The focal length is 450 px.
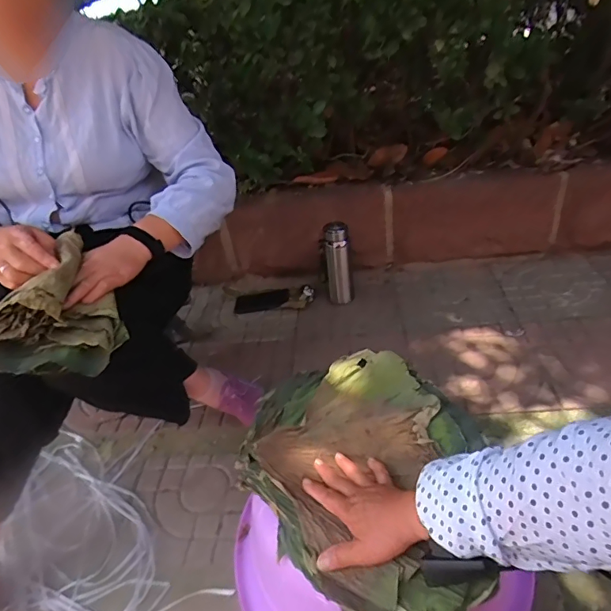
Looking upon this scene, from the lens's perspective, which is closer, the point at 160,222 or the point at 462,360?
the point at 160,222

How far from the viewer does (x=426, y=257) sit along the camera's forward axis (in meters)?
1.411

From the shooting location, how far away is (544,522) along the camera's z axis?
1.259 feet

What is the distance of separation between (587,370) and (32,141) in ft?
3.899

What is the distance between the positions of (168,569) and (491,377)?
2.502 feet

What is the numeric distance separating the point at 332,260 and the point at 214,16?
0.637m

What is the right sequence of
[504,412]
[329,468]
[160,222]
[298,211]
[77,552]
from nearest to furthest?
[329,468]
[160,222]
[77,552]
[504,412]
[298,211]

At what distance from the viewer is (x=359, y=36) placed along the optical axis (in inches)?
42.51

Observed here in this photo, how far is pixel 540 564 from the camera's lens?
42.1cm

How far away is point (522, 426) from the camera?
3.014 ft

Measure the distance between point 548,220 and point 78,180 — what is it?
47.47 inches

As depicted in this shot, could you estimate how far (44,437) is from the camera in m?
0.736

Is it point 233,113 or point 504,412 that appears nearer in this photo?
point 504,412

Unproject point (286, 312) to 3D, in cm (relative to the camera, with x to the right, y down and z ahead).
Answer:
(-5.4, 2.0, 135.5)

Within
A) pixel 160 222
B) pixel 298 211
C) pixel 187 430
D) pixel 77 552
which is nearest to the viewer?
pixel 160 222

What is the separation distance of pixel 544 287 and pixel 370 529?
38.93 inches

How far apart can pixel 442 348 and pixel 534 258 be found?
510 millimetres

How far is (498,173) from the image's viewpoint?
4.195 feet

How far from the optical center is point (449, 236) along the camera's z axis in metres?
1.342

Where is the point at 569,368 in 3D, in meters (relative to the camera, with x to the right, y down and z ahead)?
(0.602, 0.143, 1.014)

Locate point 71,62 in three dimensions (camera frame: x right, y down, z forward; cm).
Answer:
(-38.1, -39.6, 75.1)

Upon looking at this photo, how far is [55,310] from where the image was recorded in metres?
0.550
